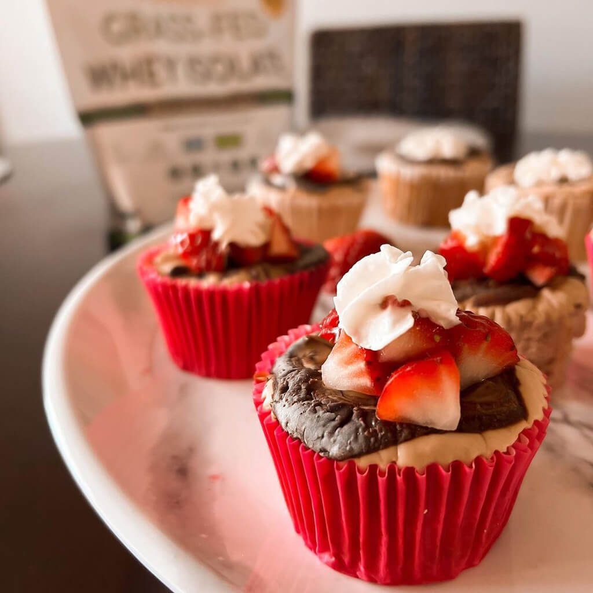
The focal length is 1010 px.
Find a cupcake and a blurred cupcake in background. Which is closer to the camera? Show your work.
Cupcake: at (401, 425), depth ≈ 23.2 cm
Blurred cupcake in background: at (518, 274), depth ≈ 32.0 cm
Compare the depths: 23.2 < 32.0
Closer to the camera: cupcake
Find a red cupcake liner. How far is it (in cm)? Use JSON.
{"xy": [395, 503], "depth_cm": 23.6}
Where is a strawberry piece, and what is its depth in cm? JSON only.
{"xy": [423, 393], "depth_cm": 22.7}
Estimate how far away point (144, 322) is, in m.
0.38
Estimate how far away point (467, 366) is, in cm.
24.0
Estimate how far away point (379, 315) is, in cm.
23.4
